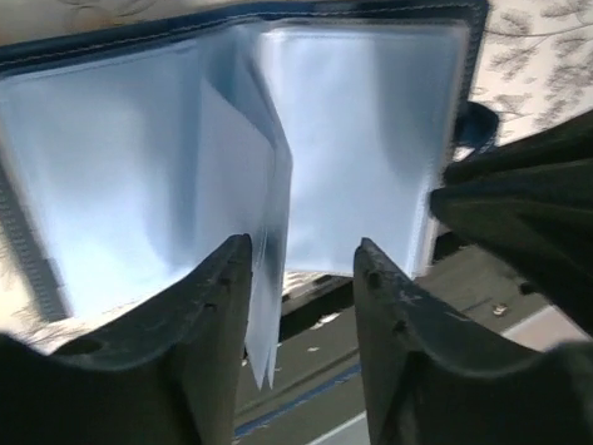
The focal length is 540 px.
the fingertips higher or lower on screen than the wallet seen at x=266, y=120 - lower
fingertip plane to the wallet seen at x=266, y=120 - 2 cm
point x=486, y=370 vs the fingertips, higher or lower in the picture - lower
